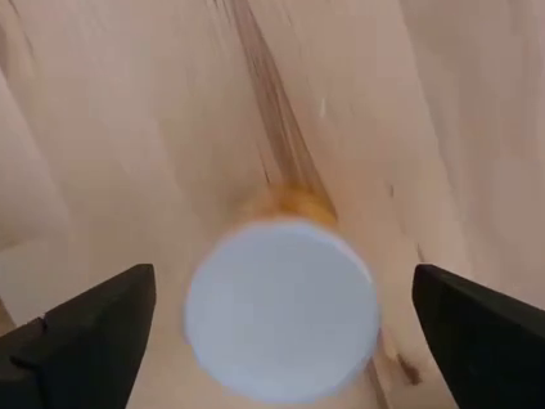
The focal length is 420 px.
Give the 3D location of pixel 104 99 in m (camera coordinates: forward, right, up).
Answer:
(0.148, -0.061, 0.038)

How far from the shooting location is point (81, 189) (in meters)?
0.156

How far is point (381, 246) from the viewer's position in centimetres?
15.8

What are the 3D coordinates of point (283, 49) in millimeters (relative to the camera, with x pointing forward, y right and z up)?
(143, 4, 53)

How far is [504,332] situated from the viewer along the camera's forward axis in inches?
2.99

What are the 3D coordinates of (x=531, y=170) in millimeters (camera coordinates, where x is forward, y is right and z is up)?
(151, 91, 12)

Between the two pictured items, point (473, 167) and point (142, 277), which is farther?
point (473, 167)

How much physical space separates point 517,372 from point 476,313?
0.013 m

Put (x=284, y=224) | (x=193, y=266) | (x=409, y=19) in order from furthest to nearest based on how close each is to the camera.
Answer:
(x=193, y=266), (x=409, y=19), (x=284, y=224)

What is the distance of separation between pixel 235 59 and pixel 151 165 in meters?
0.049

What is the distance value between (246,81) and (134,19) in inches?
1.73

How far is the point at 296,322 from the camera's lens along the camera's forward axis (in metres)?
0.090

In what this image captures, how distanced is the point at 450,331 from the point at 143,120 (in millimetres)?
118

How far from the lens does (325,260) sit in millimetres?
87

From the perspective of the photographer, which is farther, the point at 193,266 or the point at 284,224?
the point at 193,266

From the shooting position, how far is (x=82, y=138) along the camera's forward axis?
0.496ft

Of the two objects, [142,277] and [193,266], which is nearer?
[142,277]

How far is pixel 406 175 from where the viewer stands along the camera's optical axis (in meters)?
0.152

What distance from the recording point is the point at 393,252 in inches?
6.23

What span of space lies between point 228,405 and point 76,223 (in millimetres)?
99

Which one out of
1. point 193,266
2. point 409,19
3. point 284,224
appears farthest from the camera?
point 193,266

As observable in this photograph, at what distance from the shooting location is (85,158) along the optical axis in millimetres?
153

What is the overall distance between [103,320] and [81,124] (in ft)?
0.326
